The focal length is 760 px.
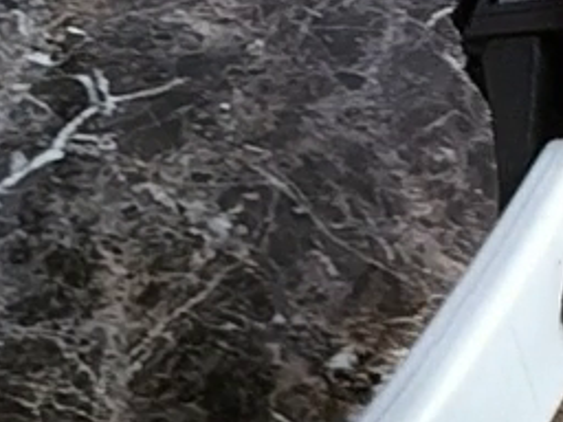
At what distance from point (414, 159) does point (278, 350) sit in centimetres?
13.9

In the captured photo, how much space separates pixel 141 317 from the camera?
0.292 meters

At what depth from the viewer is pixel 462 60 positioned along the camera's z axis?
0.457 m

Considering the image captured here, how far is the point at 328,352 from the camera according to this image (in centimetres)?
30.2

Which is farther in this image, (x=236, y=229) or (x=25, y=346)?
(x=236, y=229)

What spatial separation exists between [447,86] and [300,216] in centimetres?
14.6

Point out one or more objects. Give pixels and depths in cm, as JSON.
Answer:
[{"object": "table", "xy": [1, 313], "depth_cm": 27.8}]

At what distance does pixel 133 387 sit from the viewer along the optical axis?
0.892 ft

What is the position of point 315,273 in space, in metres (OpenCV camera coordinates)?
(0.015, 0.027, 0.326)

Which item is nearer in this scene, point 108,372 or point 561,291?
point 561,291

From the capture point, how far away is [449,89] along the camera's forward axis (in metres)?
0.434

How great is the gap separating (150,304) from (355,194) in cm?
11.7

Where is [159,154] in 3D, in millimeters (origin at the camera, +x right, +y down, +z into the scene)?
(-57, -26, 350)

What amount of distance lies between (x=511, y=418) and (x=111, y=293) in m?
0.177

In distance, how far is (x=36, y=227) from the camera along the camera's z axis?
30.8 cm

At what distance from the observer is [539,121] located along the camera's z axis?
0.202 m

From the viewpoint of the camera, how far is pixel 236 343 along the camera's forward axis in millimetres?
294
